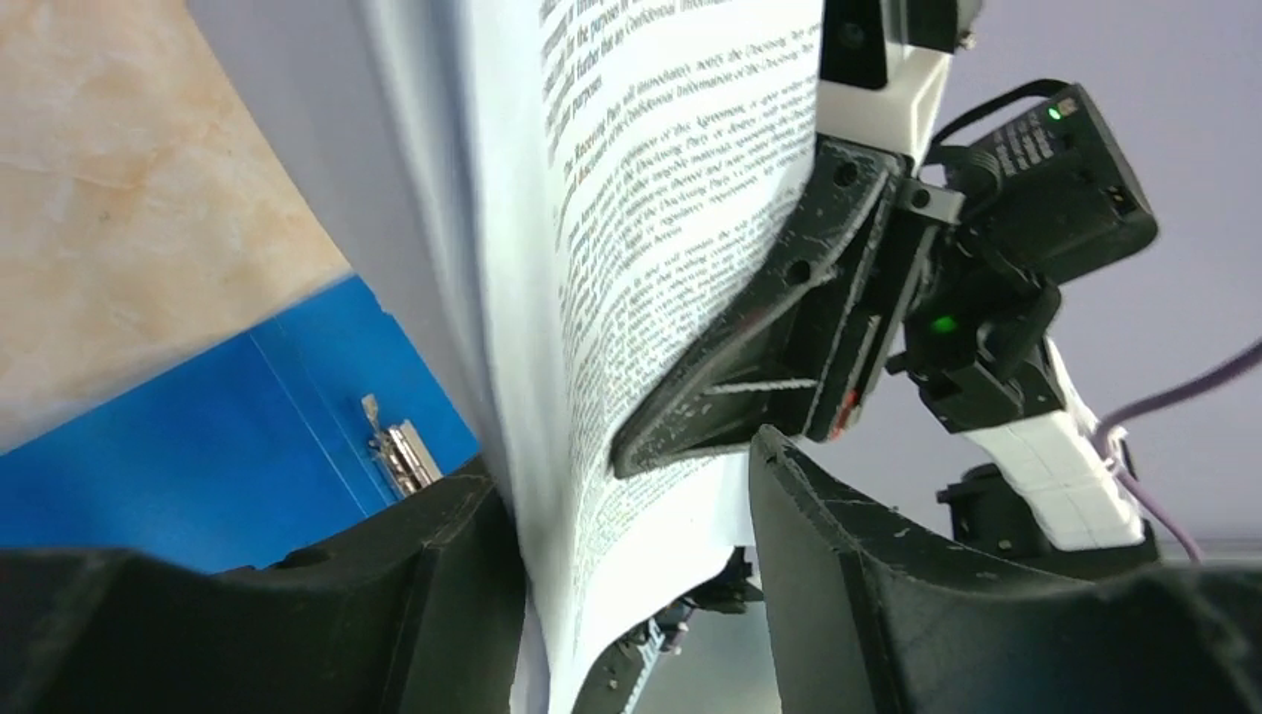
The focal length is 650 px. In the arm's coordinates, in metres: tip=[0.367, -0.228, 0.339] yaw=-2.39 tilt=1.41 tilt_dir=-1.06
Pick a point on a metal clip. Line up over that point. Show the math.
Metal clip: at (396, 445)
Spot straight below the gripper: (94, 541)
Gap right in the picture ≈ 0.150 m
Gap up in the picture ≈ 0.083 m
Picture right, in the arm's axes = (cos(yaw), sin(yaw)) = (cos(-2.39), sin(-2.39)) = (-0.731, -0.683)
Picture up, in the arm's axes = (-sin(yaw), cos(yaw)) = (0.683, -0.731)
Move = gap right × picture right + gap up × picture up = 0.150 × (-0.731, -0.683) + 0.083 × (0.683, -0.731) = (-0.053, -0.163) m
New position = tip + move = (0.367, -0.228) + (-0.053, -0.163) = (0.314, -0.391) m
Length of the move = √((-0.053)² + (-0.163)²) = 0.171 m
Lined up before moving (within 0.02 m)? 0.171 ≥ 0.02, so no
